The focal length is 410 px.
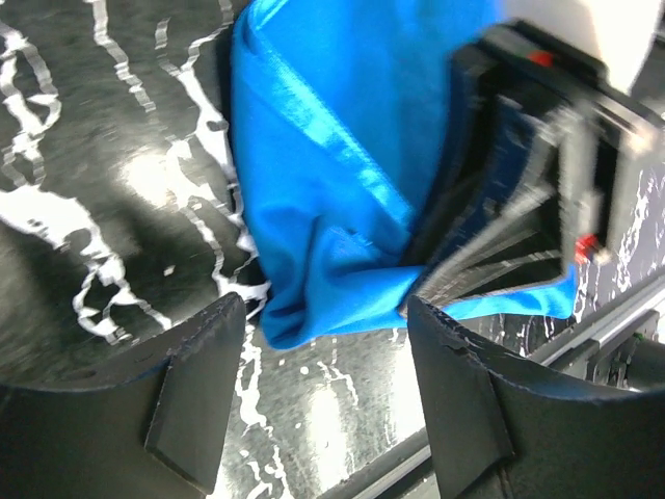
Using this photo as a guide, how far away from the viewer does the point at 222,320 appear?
0.380ft

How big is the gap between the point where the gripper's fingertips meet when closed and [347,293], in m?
0.026

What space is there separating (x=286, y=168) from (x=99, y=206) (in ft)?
0.228

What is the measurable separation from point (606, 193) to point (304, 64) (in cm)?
13.2

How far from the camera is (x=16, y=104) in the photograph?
118 millimetres

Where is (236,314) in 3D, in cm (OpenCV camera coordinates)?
(-3.2, 2.0, 13.3)

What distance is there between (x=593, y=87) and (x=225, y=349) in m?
0.141

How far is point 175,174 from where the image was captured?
0.148 m

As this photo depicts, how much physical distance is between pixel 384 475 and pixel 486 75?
237 millimetres

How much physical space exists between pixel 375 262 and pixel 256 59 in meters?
0.105

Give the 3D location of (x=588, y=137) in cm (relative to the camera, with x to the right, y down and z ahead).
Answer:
(8.2, -3.7, 13.0)

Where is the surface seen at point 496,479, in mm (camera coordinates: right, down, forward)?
(31, 43, 76)

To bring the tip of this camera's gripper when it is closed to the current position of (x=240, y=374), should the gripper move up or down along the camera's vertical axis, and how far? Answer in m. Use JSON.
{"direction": "down", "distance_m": 0.035}

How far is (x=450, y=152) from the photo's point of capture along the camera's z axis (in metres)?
0.179

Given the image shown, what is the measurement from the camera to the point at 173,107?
0.470ft

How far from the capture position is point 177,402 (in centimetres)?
8.1

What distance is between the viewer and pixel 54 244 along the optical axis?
13.0 cm

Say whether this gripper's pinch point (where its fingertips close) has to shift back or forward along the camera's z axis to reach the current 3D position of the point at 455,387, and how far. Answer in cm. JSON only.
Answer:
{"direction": "back", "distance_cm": 5.2}

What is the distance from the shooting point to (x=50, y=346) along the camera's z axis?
0.439 ft

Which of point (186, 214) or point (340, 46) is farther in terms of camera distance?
point (340, 46)

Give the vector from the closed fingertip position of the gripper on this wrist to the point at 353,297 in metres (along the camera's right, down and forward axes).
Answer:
(0.010, 0.000, 0.025)

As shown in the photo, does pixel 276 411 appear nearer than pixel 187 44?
No

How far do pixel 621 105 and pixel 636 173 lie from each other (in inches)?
1.21

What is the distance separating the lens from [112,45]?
129 mm

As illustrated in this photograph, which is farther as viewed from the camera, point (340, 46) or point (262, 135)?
point (340, 46)

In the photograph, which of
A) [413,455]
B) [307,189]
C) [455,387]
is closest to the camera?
[455,387]

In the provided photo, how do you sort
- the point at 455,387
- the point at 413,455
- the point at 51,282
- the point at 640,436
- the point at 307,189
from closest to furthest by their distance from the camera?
the point at 640,436 < the point at 455,387 < the point at 51,282 < the point at 307,189 < the point at 413,455
